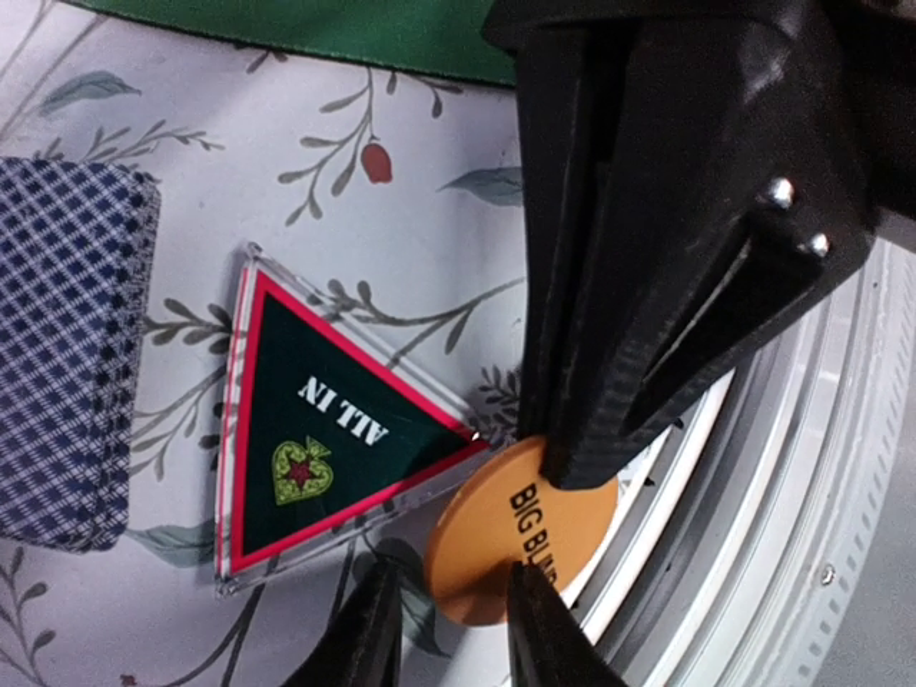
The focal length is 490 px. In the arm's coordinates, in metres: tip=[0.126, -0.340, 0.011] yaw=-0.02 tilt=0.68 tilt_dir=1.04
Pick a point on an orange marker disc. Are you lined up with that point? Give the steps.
Orange marker disc: at (494, 558)
Where the gripper would land if it went straight down: (455, 583)
Offset right in the image: about 0.005 m
Offset up in the image: about 0.007 m
Image right, in the arm's axes = (cos(yaw), sin(yaw)) = (cos(-0.02), sin(-0.02)) = (1.000, -0.020)
Image up, in the arm's axes = (-sin(yaw), cos(yaw)) = (0.020, 1.000)
Move = offset right * image right + offset up * image up = 0.005 * (1.000, -0.020) + 0.007 * (0.020, 1.000) = (0.005, 0.007) m
Target = tip + move = (0.126, -0.340) + (0.005, 0.007) = (0.131, -0.333) m
Length of the move = sqrt(0.005^2 + 0.007^2) = 0.009 m
Lined up (within 0.02 m)? 0.009 < 0.02, so yes
